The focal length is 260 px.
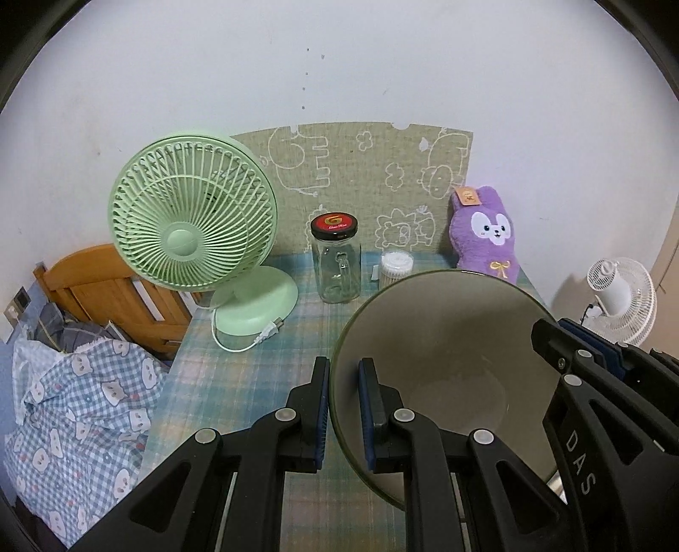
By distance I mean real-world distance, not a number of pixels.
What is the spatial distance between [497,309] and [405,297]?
0.055 meters

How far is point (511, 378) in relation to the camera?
0.410 ft

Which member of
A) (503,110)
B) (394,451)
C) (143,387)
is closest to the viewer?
(394,451)

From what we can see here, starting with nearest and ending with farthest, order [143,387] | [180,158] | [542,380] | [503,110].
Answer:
[542,380]
[180,158]
[503,110]
[143,387]

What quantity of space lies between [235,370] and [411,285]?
1.051ft

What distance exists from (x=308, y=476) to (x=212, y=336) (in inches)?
11.06

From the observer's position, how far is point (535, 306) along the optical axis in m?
0.113

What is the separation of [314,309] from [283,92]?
38.1cm

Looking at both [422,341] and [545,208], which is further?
[545,208]

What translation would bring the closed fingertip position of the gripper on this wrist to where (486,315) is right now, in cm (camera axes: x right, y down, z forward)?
(8.2, -2.4, 0.2)

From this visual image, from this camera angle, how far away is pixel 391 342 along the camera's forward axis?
0.134 metres

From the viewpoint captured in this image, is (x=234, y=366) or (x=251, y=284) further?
(x=251, y=284)

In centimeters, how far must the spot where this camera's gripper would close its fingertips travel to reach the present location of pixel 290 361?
25.9

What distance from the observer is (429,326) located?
0.459 ft

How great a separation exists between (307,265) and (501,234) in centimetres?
38.3

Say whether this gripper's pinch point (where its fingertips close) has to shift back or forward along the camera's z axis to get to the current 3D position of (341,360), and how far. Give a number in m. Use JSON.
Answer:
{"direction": "back", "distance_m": 0.018}

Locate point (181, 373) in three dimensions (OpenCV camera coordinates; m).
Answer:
(-0.260, 0.124, 0.351)

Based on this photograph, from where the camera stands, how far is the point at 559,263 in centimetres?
54.8

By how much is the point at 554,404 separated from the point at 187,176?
0.315 meters

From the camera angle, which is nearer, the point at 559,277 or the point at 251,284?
the point at 251,284

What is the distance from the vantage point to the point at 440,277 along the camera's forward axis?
5.32 inches

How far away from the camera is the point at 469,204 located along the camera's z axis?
1.332 ft

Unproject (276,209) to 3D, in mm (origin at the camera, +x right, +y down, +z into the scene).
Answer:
(-76, -98, 278)

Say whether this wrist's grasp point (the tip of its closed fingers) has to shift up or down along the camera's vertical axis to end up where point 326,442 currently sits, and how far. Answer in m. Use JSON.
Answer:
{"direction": "down", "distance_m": 0.141}

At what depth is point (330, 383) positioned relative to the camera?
10.3 cm

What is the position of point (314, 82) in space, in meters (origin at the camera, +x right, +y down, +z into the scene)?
(-0.046, -0.346, 0.314)

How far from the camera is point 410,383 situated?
5.63 inches
